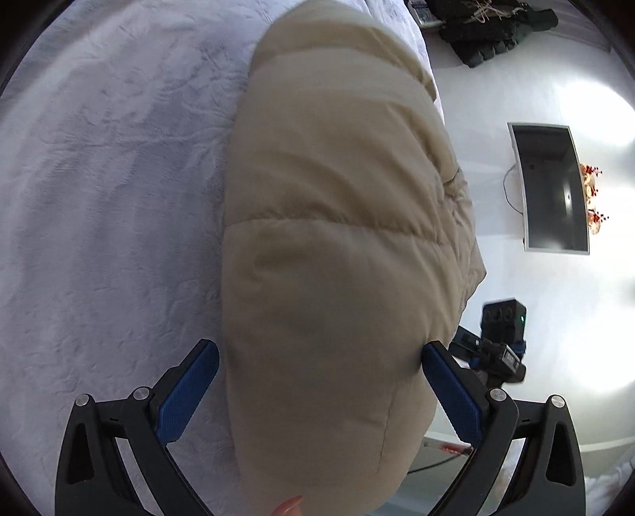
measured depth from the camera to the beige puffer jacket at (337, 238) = 100 millimetres.
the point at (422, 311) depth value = 109 millimetres.
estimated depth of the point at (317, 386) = 102 millimetres.
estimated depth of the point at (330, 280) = 100 millimetres.
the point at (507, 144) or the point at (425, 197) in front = The point at (425, 197).
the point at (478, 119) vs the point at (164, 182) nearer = The point at (164, 182).
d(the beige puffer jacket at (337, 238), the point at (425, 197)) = 53 millimetres.
